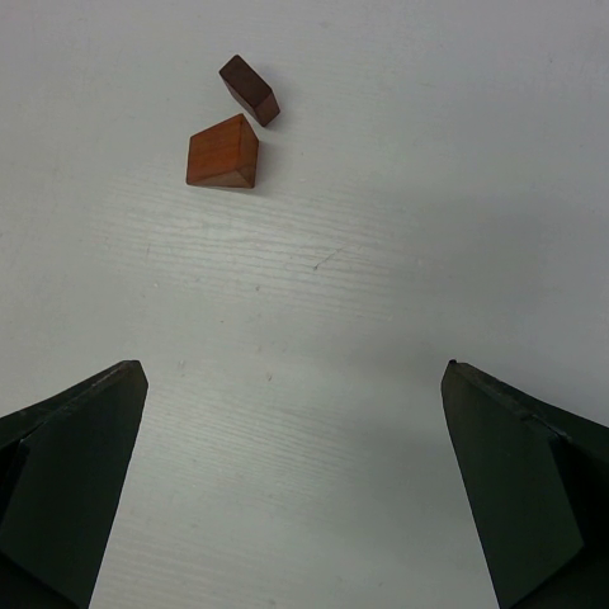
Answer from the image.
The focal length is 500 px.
Please work out how wide the small dark brown block @ (248,88) is.
Answer: 1.6 centimetres
How long does the small dark brown block @ (248,88) measure from end to end?
Answer: 3.7 centimetres
